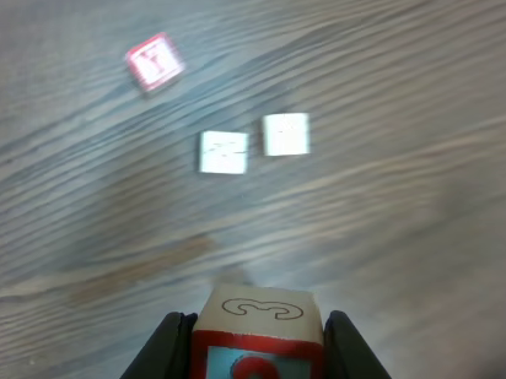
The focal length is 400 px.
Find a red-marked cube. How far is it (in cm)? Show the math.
Location: (258, 328)
Edges: (192, 348), (322, 354)
Size in the image = sqrt((322 - 192)^2 + (354 - 348)^2) = 130 px
Actual size ≈ 2.6 cm
Distance = focal length * actual size / size in the image = 400 * 2.6 / 130 = 8.0 cm
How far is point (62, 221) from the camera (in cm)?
30.3
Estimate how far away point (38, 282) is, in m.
0.304
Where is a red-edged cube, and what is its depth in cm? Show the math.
Location: (154, 60)
Edges: (134, 74), (176, 50)
Size in the image = sqrt((176 - 134)^2 + (74 - 50)^2) = 48 px
Actual size ≈ 3.3 cm
Distance = focal length * actual size / size in the image = 400 * 3.3 / 48 = 27.5 cm
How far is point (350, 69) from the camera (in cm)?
33.7
